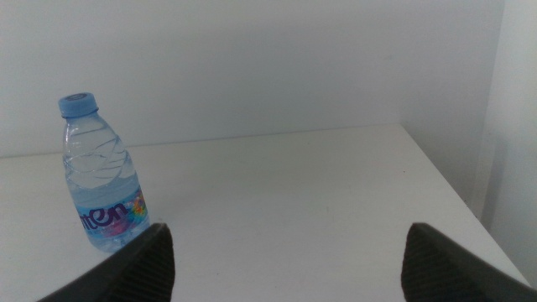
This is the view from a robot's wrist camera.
<question>Give me the side offset to the bottle, measured from the fingertips. Report lengths in inches. Roughly is fine.</question>
<answer>7 inches left.</answer>
<question>How far ahead of the fingertips is the bottle, measured along the gripper's pointing direction in inches? Roughly is fine.</question>
<answer>9 inches.</answer>
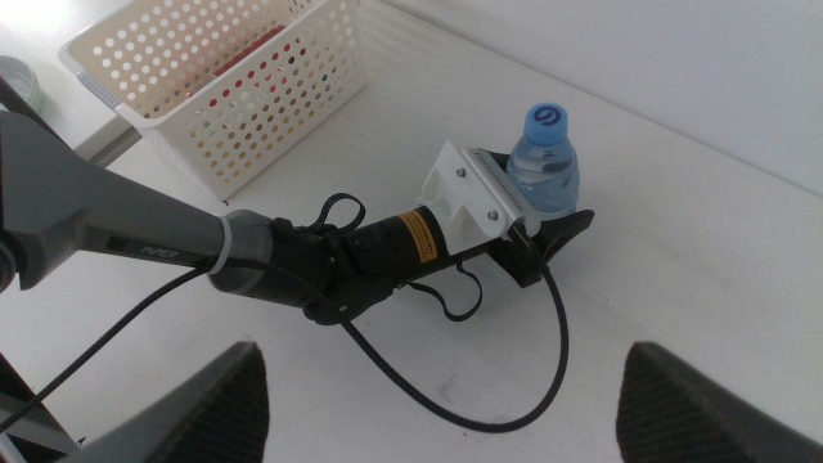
<question>Give me the side offset to the bottle, measured from the fingertips. Report lengths in inches. Roughly is fine.</question>
<answer>4 inches right.</answer>
<question>How far ahead of the fingertips is the bottle, measured along the gripper's pointing direction in inches? Roughly is fine.</question>
<answer>13 inches.</answer>
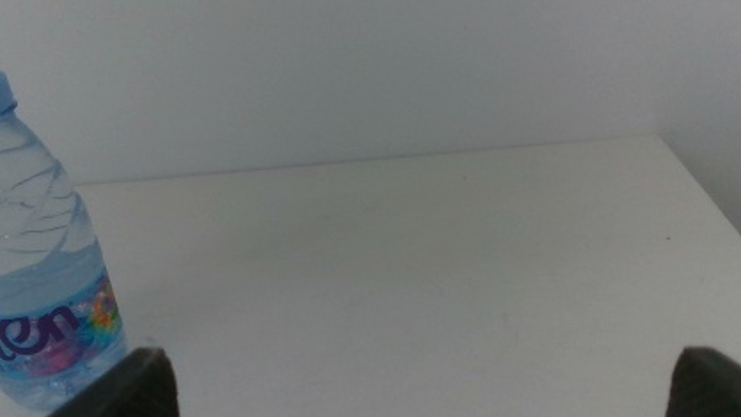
<question>Give me the side offset to the bottle, measured from the fingertips. Report lengths in inches. Roughly is fine.</question>
<answer>7 inches left.</answer>
<question>How far ahead of the fingertips is the bottle, measured along the gripper's pointing direction in inches? Roughly is fine.</question>
<answer>9 inches.</answer>
